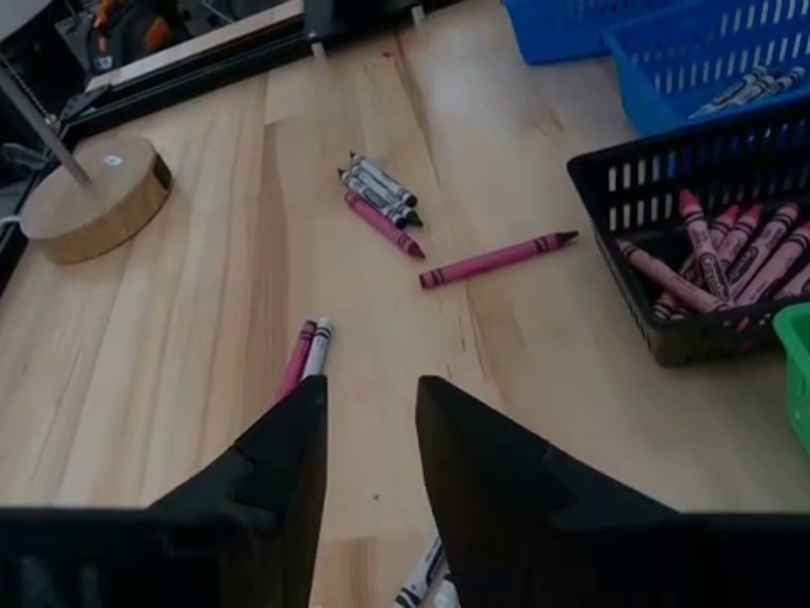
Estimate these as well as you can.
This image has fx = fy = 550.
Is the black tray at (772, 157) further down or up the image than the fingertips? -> up
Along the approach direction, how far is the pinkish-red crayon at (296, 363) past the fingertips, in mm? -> roughly 187 mm
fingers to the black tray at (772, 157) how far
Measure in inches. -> roughly 10.8 in
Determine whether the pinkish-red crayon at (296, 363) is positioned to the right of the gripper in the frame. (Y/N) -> N
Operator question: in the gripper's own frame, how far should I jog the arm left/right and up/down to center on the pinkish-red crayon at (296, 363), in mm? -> left by 29 mm, then down by 81 mm
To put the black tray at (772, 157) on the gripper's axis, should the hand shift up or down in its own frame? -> up
